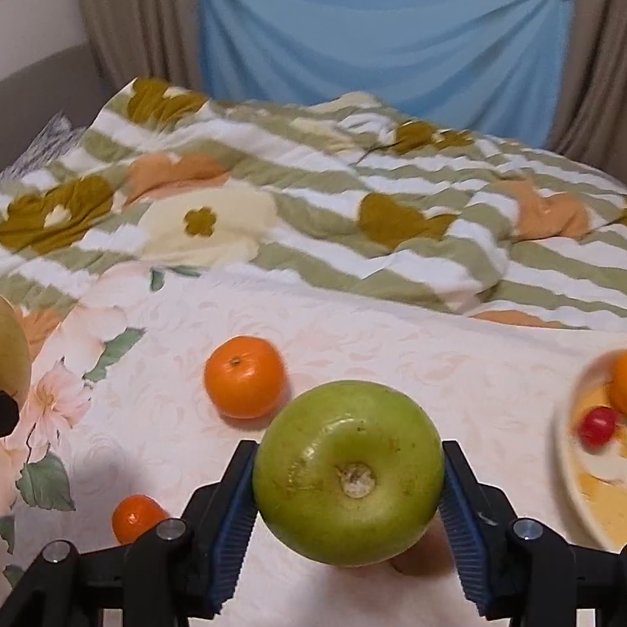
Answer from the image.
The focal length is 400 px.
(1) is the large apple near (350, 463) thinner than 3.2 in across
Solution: yep
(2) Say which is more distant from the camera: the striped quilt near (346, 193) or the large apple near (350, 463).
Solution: striped quilt
